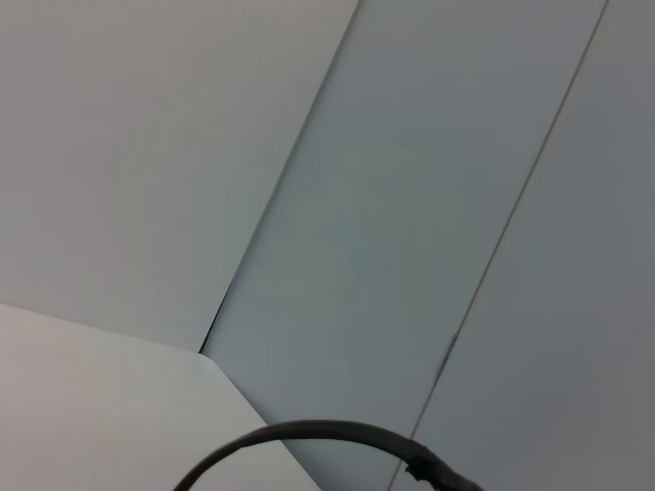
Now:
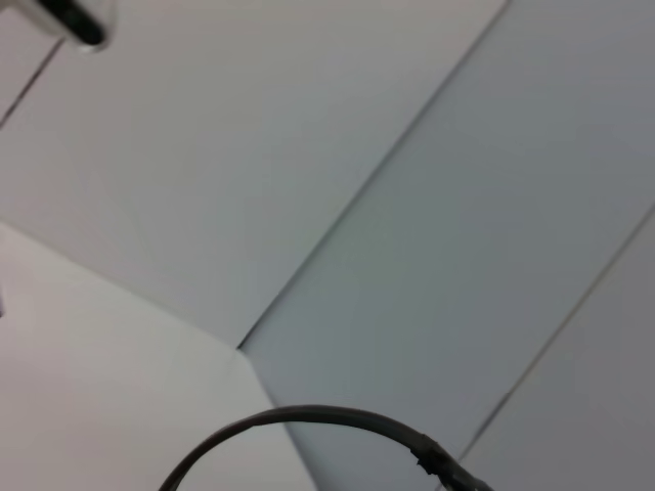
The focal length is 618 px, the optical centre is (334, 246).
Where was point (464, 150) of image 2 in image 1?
[370, 114]
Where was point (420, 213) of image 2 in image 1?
[342, 183]
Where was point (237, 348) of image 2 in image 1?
[199, 352]
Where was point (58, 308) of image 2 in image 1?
[4, 356]
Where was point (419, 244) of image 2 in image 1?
[347, 213]
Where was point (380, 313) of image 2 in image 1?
[325, 287]
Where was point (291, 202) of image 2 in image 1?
[217, 199]
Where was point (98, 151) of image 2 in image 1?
[8, 192]
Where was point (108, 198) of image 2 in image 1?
[31, 236]
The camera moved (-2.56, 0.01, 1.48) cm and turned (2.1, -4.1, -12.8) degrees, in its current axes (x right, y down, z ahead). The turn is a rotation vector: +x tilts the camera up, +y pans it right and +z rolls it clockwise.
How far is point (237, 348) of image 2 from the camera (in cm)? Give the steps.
Same point in image 1: (199, 352)
Lens distortion: small
With the camera's turn undone = (199, 352) rotated by (-2.1, 4.1, 12.8) degrees = (221, 346)
Disparity in x = 221 − 237 = -16 px
Pixels from centre = 221 − 334 = -113 px
Depth = (focal length × move right − pixels from centre × move ahead) / disparity = (618 × (-2.56) − (-113) × 1.48) / (-16) = (-1582.08 − (-167.24)) / (-16) = -1414.84 / (-16) = 88.4 cm
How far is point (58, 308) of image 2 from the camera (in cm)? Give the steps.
Same point in image 1: (4, 356)
Lens distortion: small
With the camera's turn undone = (4, 356) rotated by (-2.1, 4.1, 12.8) degrees = (39, 306)
Disparity in x = 39 − 58 = -19 px
Pixels from centre = 39 − 334 = -295 px
Depth = (focal length × move right − pixels from centre × move ahead) / disparity = (618 × (-2.56) − (-295) × 1.48) / (-19) = (-1582.08 − (-436.6)) / (-19) = -1145.48 / (-19) = 60.3 cm
